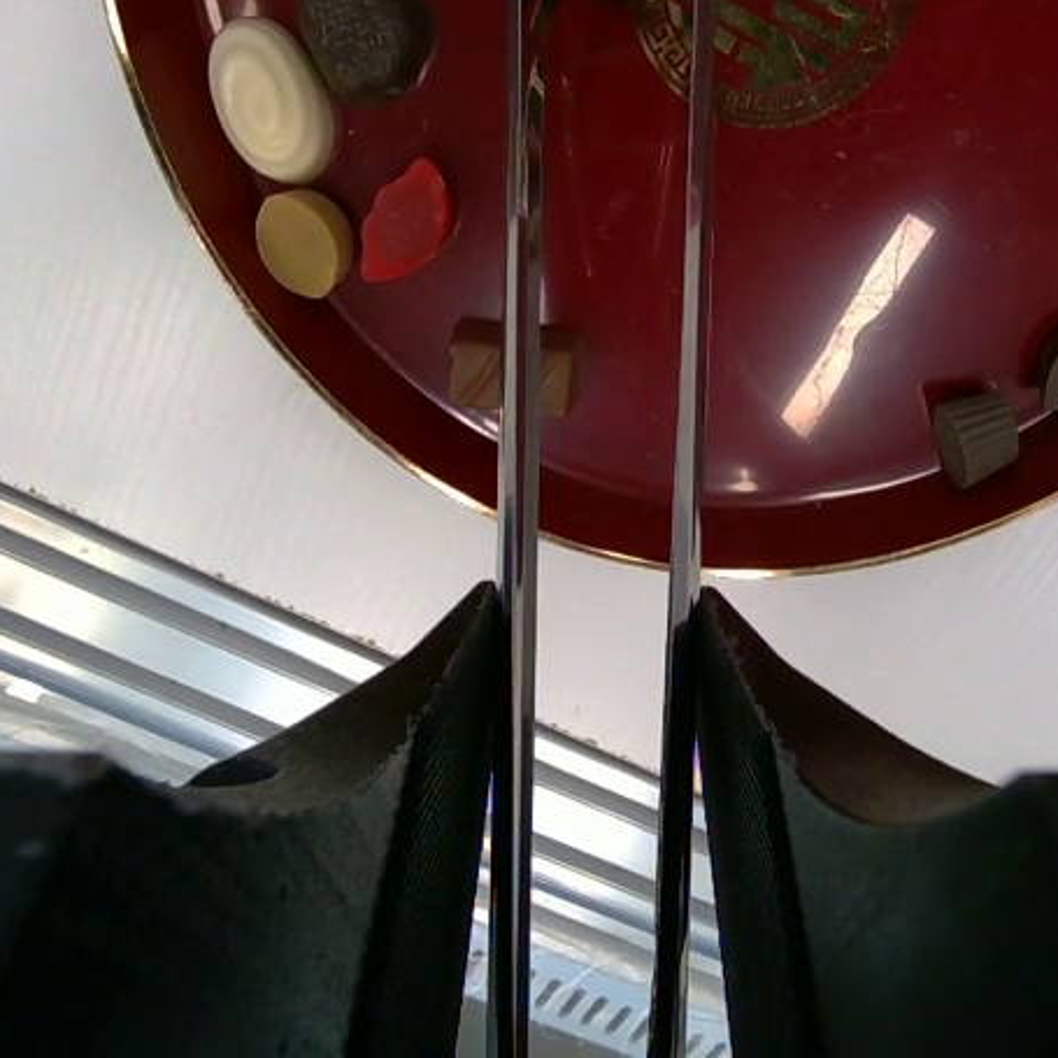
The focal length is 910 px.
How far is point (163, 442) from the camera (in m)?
0.27
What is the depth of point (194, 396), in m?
0.26
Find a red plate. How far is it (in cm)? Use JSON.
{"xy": [984, 140], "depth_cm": 23.0}
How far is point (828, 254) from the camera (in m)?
0.24
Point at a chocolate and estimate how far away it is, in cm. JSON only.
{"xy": [363, 24], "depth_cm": 20.9}
